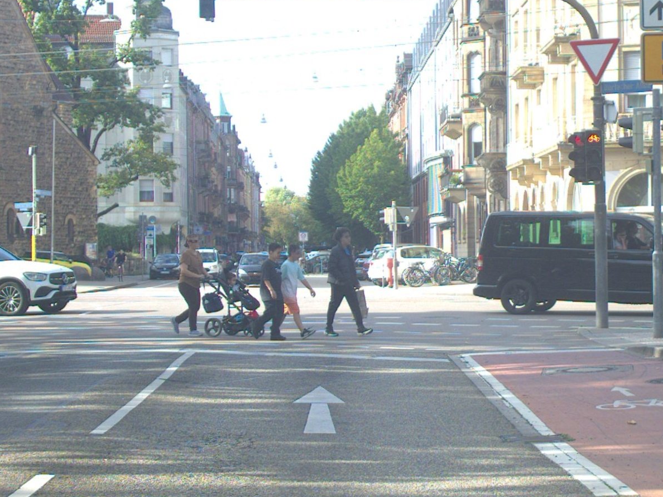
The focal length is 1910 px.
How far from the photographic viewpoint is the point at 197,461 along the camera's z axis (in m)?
13.0

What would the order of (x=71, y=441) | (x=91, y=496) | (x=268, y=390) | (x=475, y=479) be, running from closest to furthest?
(x=91, y=496)
(x=475, y=479)
(x=71, y=441)
(x=268, y=390)

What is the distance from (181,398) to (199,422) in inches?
90.3

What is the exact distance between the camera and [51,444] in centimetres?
1396

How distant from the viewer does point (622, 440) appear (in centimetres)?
1438

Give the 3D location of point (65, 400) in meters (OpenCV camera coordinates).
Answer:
(-2.49, 1.41, 17.94)

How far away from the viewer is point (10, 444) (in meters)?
14.1

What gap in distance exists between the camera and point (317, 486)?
11.6 meters

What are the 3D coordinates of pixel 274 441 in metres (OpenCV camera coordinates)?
(-0.43, 1.44, 14.37)

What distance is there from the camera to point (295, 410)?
17063 millimetres

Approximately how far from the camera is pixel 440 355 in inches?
958

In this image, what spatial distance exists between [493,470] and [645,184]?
61.0 meters

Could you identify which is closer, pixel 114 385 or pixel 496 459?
pixel 496 459

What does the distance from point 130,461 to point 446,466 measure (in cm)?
212

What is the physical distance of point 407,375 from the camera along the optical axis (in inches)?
828

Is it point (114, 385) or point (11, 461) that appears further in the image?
point (114, 385)

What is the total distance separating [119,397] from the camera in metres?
18.1

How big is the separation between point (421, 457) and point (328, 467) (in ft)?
3.02

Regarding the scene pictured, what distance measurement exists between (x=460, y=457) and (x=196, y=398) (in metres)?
5.11

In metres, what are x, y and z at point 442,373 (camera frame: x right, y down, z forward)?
(1.25, 1.40, 21.50)

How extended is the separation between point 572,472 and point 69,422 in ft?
16.2

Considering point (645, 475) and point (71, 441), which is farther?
point (71, 441)

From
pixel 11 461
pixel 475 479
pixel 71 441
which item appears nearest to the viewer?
pixel 475 479
